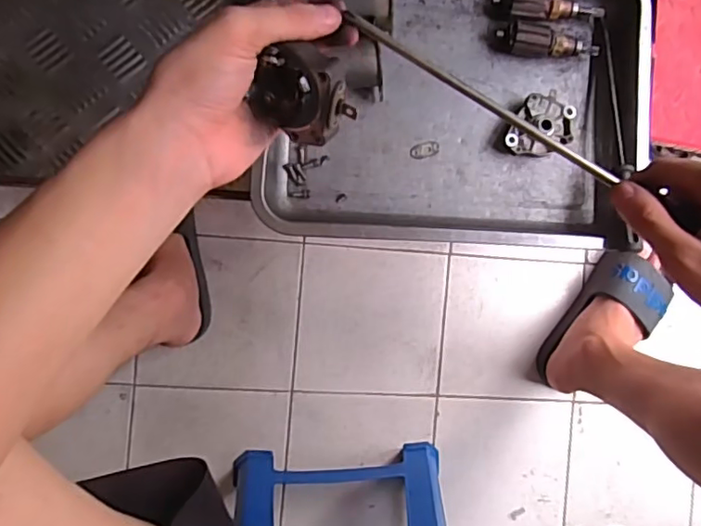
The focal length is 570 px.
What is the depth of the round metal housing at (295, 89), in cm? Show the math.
Opposite edges: (260, 53), (355, 119)
True span ~ 6.4 cm
Span in the image = sqrt((355 - 260)**2 + (119 - 53)**2) = 116 px
Depth = focal length * true span / span in the image = 570 * 6.4 / 116 = 31.4 cm
